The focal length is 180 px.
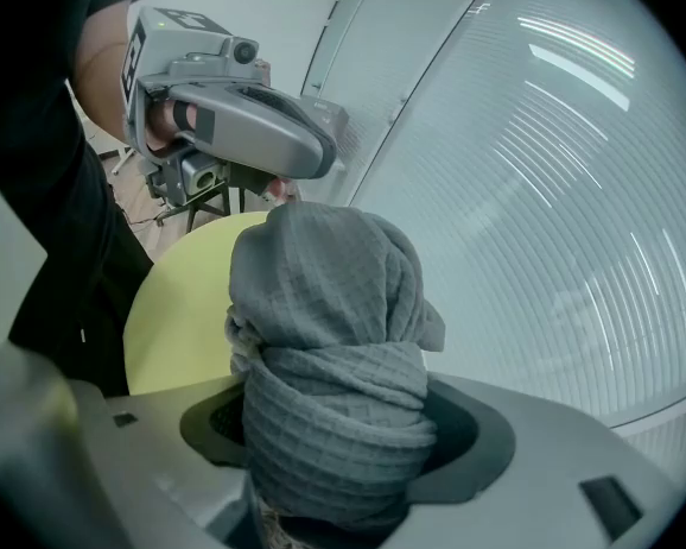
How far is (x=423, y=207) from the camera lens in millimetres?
558

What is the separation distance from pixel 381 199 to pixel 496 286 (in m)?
0.550

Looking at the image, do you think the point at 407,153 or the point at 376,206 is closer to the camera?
the point at 407,153

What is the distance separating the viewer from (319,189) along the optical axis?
3.510ft

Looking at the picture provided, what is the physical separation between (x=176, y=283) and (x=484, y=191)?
0.837 m

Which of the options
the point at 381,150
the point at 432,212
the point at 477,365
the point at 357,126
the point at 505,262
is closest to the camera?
the point at 505,262

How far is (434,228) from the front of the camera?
531 mm

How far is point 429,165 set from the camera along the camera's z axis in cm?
51.2

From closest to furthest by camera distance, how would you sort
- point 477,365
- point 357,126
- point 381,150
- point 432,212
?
point 477,365, point 432,212, point 381,150, point 357,126

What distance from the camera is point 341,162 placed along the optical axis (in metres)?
0.900

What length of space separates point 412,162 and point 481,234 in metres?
0.356

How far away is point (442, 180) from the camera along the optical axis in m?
0.481

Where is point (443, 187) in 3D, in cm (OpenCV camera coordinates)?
(30.8, -27.0, 48.3)

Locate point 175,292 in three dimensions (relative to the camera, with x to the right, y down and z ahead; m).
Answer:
(-0.427, 0.044, 0.354)

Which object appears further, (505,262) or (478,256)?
(478,256)

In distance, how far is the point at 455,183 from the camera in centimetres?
44.6

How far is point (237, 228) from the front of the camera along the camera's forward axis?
0.505 metres

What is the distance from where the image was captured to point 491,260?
38.6 centimetres

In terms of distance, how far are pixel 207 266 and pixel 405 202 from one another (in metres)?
0.680

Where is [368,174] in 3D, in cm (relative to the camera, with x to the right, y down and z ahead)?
(11.9, -46.6, 76.9)

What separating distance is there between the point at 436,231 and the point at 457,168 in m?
0.202

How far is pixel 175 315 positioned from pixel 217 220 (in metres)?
0.305
